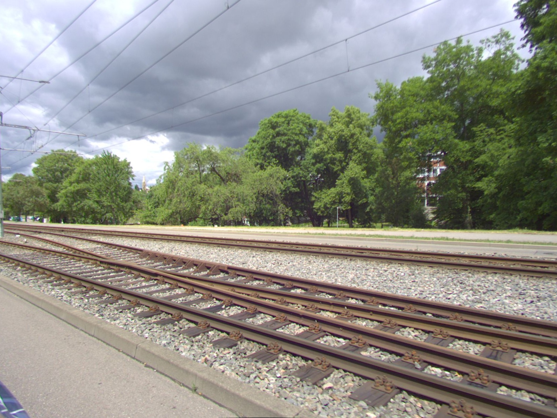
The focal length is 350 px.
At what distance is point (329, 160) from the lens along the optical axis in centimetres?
4617

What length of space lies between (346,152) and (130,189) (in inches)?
1627

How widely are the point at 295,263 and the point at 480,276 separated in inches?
169

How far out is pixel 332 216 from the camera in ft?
161

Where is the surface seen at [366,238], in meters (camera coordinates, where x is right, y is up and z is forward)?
(4.19, -1.36, 16.76)

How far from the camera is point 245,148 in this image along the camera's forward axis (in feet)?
172

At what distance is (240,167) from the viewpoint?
1800 inches

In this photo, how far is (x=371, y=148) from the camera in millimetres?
44951

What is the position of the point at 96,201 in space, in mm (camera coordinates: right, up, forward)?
(-28927, 1167, 54129)

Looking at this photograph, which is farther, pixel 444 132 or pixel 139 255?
pixel 444 132

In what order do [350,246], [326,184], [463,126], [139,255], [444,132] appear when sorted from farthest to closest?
[326,184], [463,126], [444,132], [350,246], [139,255]

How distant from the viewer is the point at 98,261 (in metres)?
10.2

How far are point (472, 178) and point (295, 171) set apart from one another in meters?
19.8

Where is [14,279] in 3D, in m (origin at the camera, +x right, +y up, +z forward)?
(-5.89, -1.52, 7.51)

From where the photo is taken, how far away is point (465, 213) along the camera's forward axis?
38036 mm

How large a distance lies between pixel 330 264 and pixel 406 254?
9.42ft

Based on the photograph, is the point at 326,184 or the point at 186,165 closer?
the point at 186,165

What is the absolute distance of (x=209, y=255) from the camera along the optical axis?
1157cm

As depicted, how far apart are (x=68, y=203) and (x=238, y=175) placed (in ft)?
115

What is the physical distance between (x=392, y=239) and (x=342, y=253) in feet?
16.0

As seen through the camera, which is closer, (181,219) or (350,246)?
(350,246)

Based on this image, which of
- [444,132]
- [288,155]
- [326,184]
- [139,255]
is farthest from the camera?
[326,184]

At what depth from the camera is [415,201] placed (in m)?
42.1
